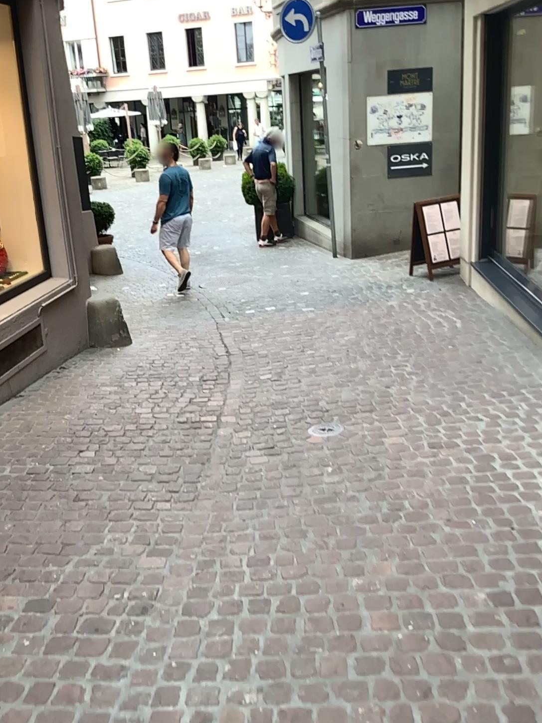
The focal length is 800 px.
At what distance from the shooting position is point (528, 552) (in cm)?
304

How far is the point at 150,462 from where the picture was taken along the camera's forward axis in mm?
4219

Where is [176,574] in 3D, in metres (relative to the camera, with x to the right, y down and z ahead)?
(-0.36, 0.82, 3.06)

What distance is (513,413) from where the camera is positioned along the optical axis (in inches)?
178

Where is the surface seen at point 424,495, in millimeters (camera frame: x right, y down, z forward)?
(688, 606, 3605)

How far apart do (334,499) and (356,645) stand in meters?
1.14

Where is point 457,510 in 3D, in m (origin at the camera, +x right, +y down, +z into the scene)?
(0.80, 0.64, 3.43)

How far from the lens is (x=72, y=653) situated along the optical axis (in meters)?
2.58

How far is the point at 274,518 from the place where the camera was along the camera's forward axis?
3505mm

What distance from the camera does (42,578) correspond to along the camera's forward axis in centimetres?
305

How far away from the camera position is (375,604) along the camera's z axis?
2768 millimetres

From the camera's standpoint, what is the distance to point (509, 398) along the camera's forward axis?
476cm

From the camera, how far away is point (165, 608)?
2.83 metres
